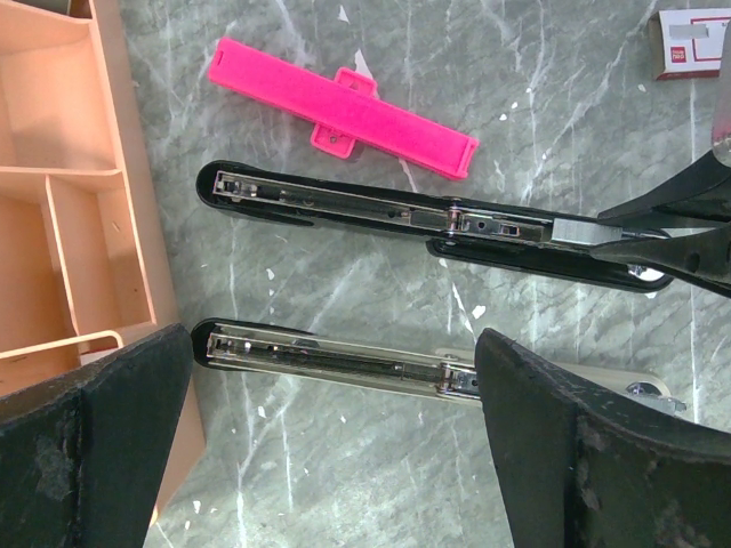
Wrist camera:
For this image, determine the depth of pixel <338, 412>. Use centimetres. 29.6 cm
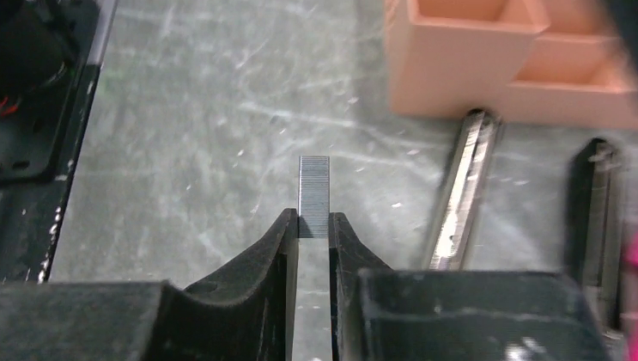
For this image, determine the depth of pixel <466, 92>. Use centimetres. 27.5 cm
